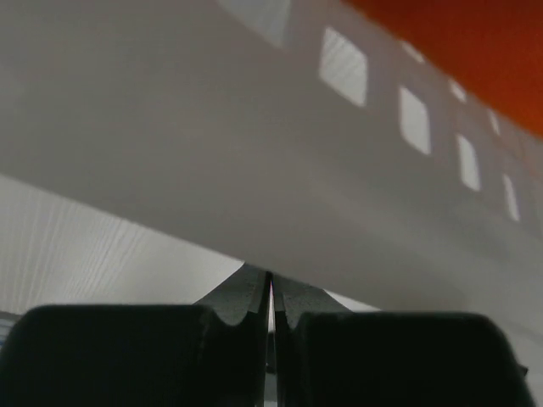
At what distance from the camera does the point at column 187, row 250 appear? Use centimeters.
The camera is 22.5 centimeters from the point at column 187, row 250.
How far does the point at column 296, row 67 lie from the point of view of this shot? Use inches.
Its depth is about 5.2 inches.
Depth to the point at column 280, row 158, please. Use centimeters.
It's roughly 16.6 centimeters from the lens.
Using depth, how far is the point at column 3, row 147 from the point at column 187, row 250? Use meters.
It comes to 0.114 meters.
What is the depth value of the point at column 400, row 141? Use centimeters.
That's 15.9 centimeters.
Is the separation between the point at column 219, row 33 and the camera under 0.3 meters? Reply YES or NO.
YES
